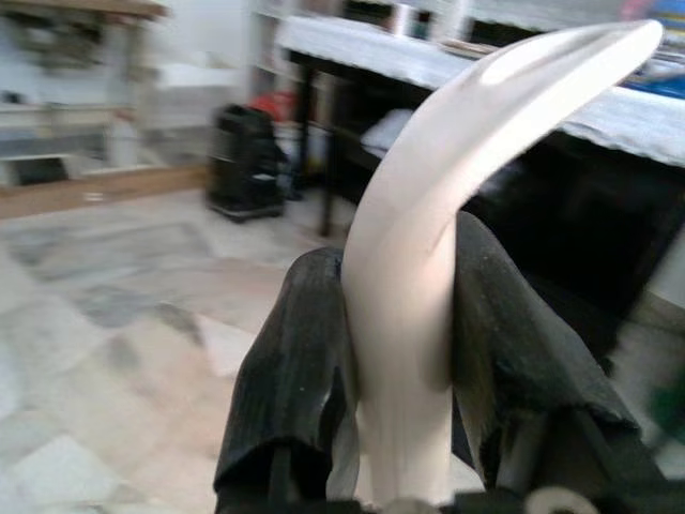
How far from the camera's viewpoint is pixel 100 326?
1034 mm

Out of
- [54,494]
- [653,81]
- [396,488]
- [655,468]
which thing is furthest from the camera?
[653,81]

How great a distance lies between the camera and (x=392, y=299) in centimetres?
6.8

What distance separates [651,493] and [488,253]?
56mm

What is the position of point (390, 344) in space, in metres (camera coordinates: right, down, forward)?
(0.008, 0.016, 0.071)

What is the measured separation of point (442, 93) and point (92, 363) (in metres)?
1.077

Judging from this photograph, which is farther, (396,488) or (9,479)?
(9,479)

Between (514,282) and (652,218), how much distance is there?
3.520 feet

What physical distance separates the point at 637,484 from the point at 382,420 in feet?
0.132

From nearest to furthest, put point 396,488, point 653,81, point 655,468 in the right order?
point 655,468 → point 396,488 → point 653,81

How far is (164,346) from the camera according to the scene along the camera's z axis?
39.78 inches

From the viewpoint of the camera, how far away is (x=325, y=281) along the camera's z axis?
0.075 m

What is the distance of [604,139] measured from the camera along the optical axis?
0.922 meters

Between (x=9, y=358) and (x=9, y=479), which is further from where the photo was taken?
(x=9, y=358)

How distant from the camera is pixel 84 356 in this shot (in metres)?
0.956

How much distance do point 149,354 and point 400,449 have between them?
103.0 cm

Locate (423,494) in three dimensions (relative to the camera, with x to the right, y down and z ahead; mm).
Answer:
(17, 53, 92)

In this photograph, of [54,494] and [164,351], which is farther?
[164,351]

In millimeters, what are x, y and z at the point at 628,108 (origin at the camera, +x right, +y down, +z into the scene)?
(596, -296, 887)

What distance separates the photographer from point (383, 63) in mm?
1247

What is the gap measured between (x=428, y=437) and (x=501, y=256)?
0.038m

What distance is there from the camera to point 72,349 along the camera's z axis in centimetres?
96.4

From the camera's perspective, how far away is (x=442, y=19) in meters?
1.168
